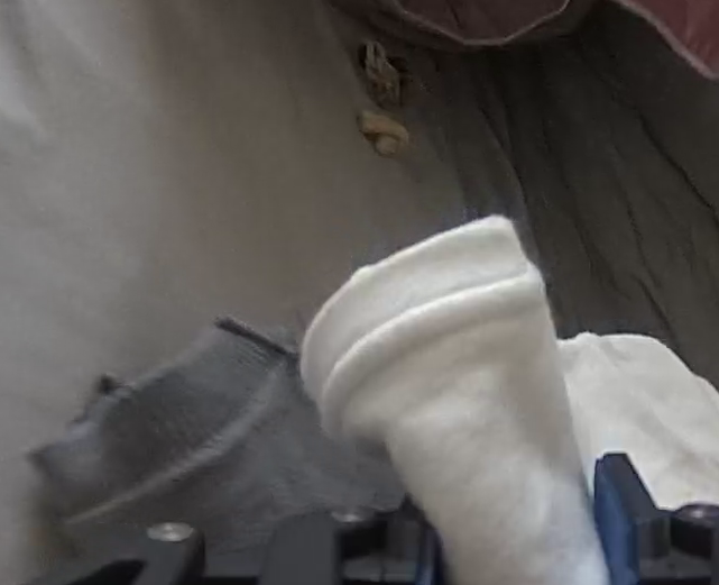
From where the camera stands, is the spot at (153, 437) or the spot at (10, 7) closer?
spot at (153, 437)
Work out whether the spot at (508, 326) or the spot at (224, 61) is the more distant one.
spot at (224, 61)
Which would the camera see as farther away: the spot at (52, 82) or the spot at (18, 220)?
spot at (52, 82)
